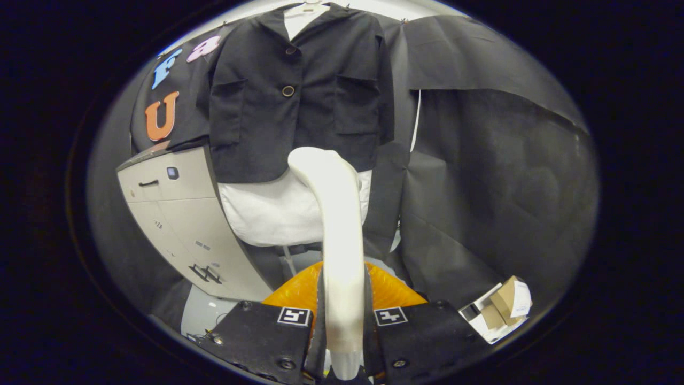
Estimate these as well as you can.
1. How far away from the viewer does the spot at column 266, row 96 sit? Reply in plain English.
Measured from the camera, the spot at column 266, row 96 is 24.2 centimetres away.
2. I'd like the distance from the camera to the black jacket at column 299, row 91. Reply in plain English.
The distance between the lens and the black jacket at column 299, row 91 is 25.4 centimetres.
3. Depth order question: does the white garment at column 278, row 211 come after the spot at column 420, row 128 going away from the camera?
no
4. Compared with the spot at column 283, row 169, is the spot at column 288, row 236 closer to the camera?
no
5. How much depth separates the spot at column 343, row 118 from the spot at column 391, row 254? Reply in plain English.
Seen from the camera, the spot at column 391, row 254 lies further off than the spot at column 343, row 118 by about 95.8 centimetres.
6. The spot at column 331, row 128 — depth? Reply in plain English.
In camera coordinates, the spot at column 331, row 128 has a depth of 30.4 centimetres.
7. What's the distance between the white garment at column 278, row 211 and the spot at column 266, row 96? Reply in plain English.
As the crow flies, the white garment at column 278, row 211 to the spot at column 266, row 96 is 26.6 centimetres.
